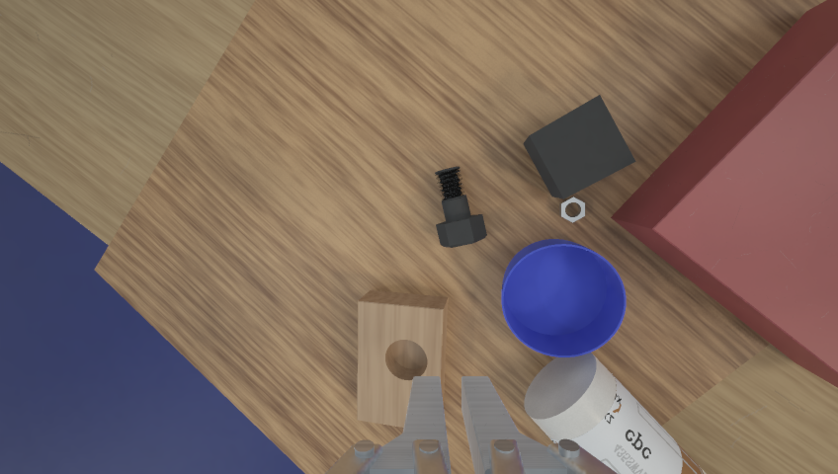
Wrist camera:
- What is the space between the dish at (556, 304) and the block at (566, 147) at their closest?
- approximately 2.4 centimetres
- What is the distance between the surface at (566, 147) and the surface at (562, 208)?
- approximately 4.4 centimetres
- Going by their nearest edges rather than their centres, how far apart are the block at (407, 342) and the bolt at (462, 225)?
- approximately 3.6 centimetres
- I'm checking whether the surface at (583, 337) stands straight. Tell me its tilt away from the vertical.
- approximately 3 degrees
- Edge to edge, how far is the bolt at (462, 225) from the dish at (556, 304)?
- approximately 2.1 centimetres
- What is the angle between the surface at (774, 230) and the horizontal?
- approximately 0 degrees
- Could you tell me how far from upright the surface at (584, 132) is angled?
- approximately 90 degrees
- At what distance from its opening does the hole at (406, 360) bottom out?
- approximately 1.4 centimetres
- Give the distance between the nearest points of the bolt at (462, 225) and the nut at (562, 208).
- approximately 4.4 centimetres
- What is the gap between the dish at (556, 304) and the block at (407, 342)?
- approximately 3.4 centimetres
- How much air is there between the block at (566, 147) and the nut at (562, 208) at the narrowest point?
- approximately 0.5 centimetres
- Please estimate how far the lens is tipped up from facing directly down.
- approximately 14 degrees
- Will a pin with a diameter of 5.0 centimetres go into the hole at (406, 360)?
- no
